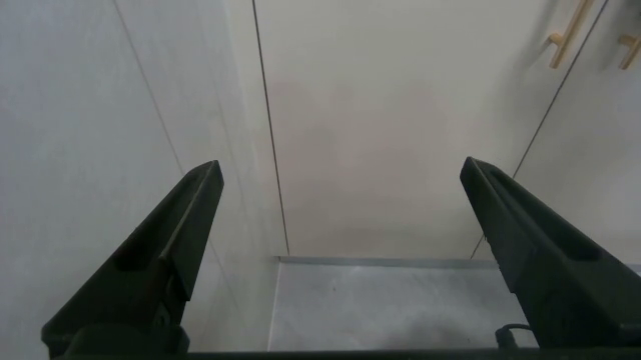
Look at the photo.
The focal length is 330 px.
Query: Pick the nearer of the spot at (530, 113) and the spot at (74, 44).
Result: spot at (74, 44)
Query: Need depth of the spot at (17, 90) from the camera. Measure in centimetres.
Result: 12.1
Query: Camera-to-spot at (166, 113) range? Measure in centimetres.
Result: 23.1
Query: If you stretched a string from the spot at (218, 251) straight to the spot at (74, 44), how long would it be? Measure in centimetres.
Result: 25.2
Query: distance camera the spot at (53, 162)
Measure in centimetres.
Result: 13.9
Query: Which of these two is further from the camera: the spot at (467, 137), the spot at (218, 251)?
Result: spot at (467, 137)
Query: Estimate the real-world distance between the spot at (17, 90) and the spot at (530, 113). Measure in centimetres.
Result: 53.1
Query: Distance, the spot at (166, 113) to the spot at (53, 162)? Measure in centimetres.
Result: 10.1
